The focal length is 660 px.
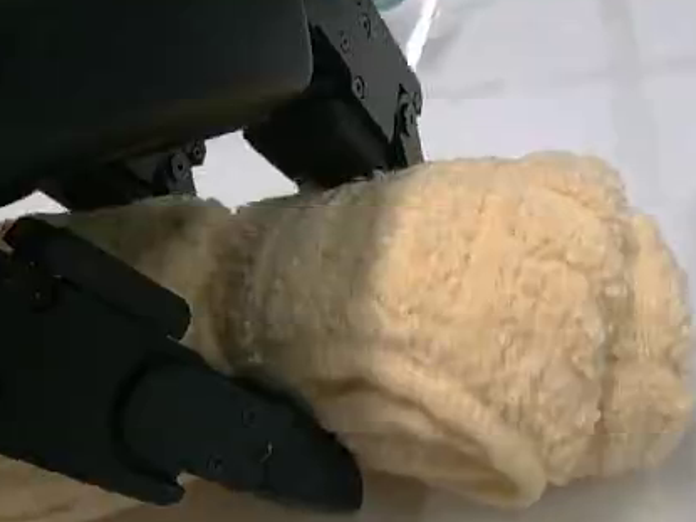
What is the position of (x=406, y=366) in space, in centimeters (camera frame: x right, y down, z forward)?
(0.9, 1.6, 10.0)

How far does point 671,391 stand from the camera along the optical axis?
0.109 meters

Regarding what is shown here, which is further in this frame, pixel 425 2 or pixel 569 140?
pixel 425 2

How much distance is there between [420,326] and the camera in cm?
10.0

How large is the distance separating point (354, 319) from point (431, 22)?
0.865ft

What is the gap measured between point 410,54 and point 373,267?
229mm

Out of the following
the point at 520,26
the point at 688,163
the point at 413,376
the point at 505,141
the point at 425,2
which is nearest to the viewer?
the point at 413,376

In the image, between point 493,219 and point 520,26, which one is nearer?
point 493,219

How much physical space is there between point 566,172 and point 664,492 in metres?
0.063

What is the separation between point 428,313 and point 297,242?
2.6cm

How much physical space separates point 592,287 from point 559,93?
0.526 ft

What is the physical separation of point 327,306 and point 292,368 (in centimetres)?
1.3

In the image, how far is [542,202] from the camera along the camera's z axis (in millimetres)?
107

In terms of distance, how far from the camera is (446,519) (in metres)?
0.133

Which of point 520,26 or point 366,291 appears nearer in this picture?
point 366,291

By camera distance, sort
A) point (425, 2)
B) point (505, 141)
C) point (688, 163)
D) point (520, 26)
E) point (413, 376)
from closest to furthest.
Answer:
point (413, 376)
point (688, 163)
point (505, 141)
point (520, 26)
point (425, 2)

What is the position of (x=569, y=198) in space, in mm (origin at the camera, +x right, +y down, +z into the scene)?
(36, -10, 109)

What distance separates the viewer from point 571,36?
0.277 m

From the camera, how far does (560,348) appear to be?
10.1 cm

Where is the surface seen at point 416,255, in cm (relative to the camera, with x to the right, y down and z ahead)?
(1.0, -0.1, 10.2)

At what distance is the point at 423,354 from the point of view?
0.100m

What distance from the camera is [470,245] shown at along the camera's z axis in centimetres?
10.3

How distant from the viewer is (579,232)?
0.105 m
